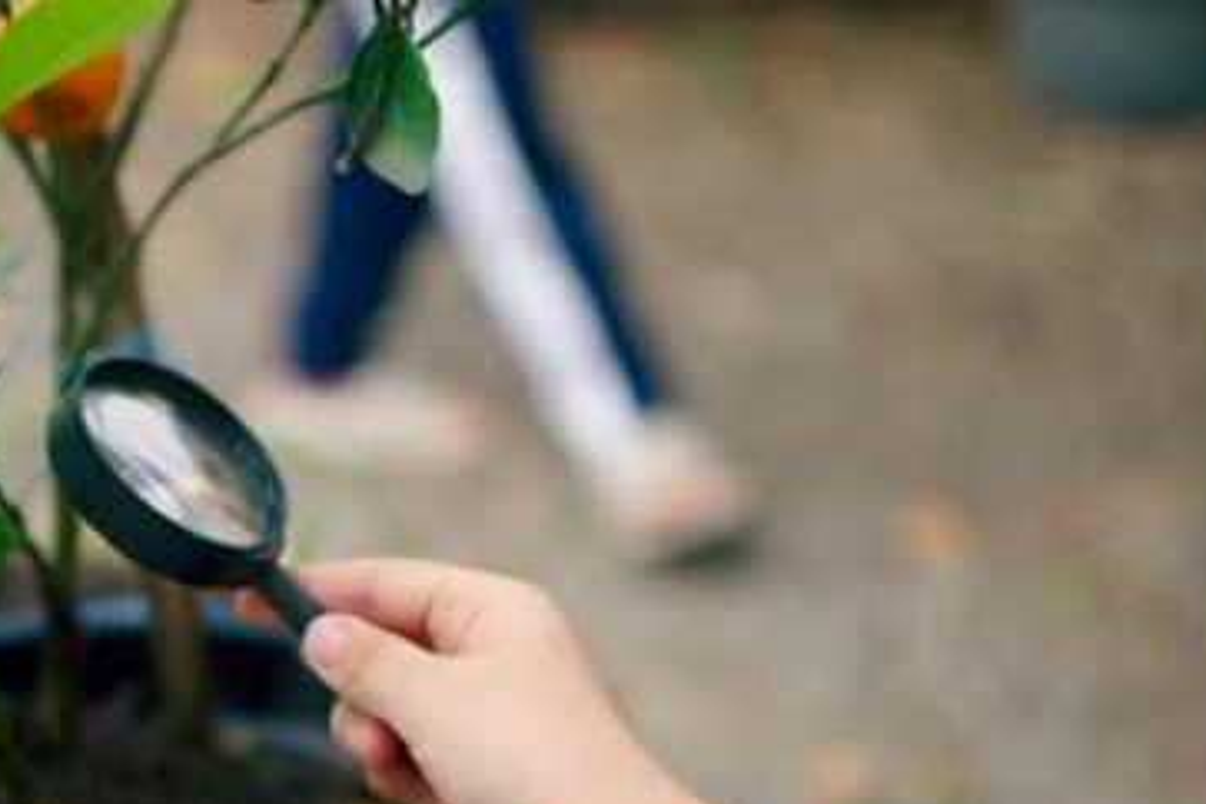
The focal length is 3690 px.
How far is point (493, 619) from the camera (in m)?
1.10
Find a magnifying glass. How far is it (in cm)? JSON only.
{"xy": [177, 483], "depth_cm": 115.7}
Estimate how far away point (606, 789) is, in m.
1.06
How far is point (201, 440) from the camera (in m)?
1.19
